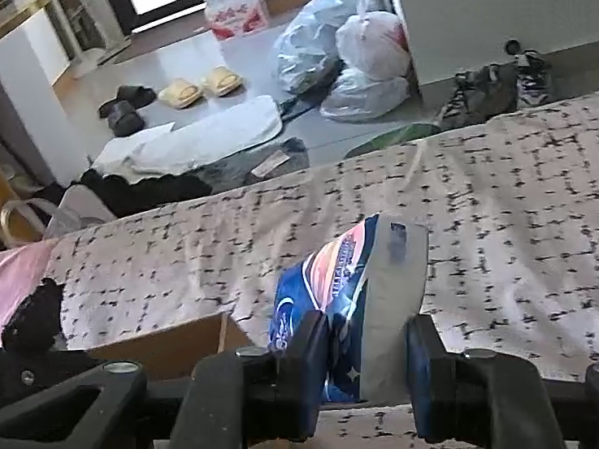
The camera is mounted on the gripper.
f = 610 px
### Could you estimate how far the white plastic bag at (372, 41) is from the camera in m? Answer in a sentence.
Relative to the camera, the white plastic bag at (372, 41) sits at a depth of 1.582 m.

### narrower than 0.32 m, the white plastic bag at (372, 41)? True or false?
true

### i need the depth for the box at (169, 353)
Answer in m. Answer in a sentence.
The picture puts the box at (169, 353) at a depth of 0.363 m.

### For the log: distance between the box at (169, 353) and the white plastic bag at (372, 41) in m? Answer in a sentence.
The segment joining the box at (169, 353) and the white plastic bag at (372, 41) has a length of 1.316 m.

